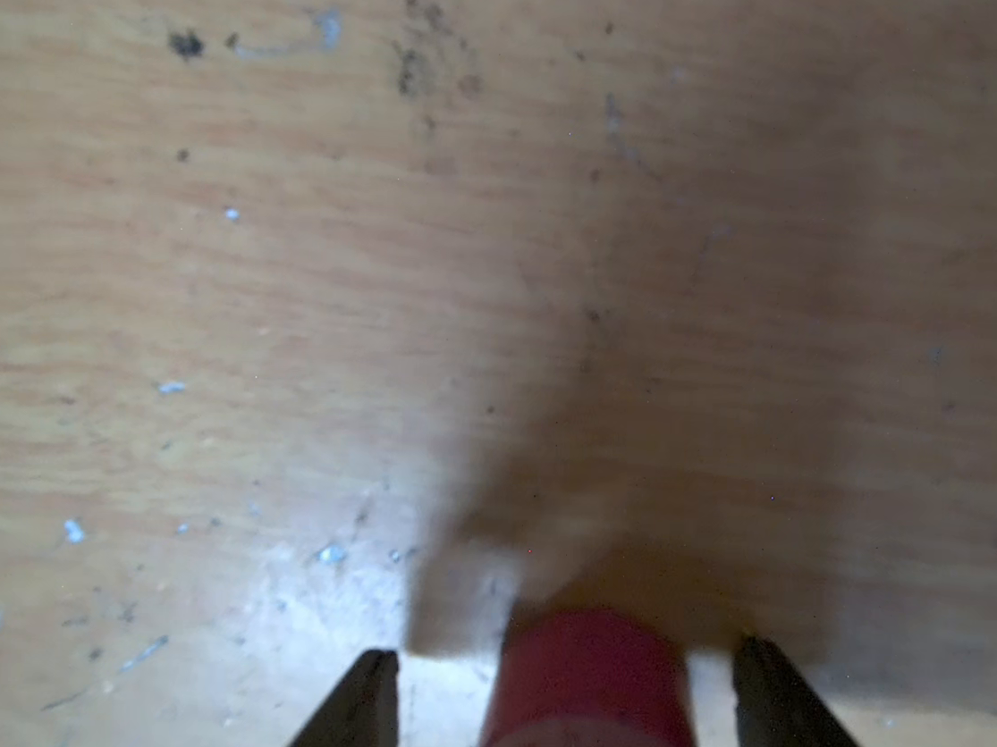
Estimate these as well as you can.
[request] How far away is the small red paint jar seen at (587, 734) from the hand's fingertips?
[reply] 2.4 cm
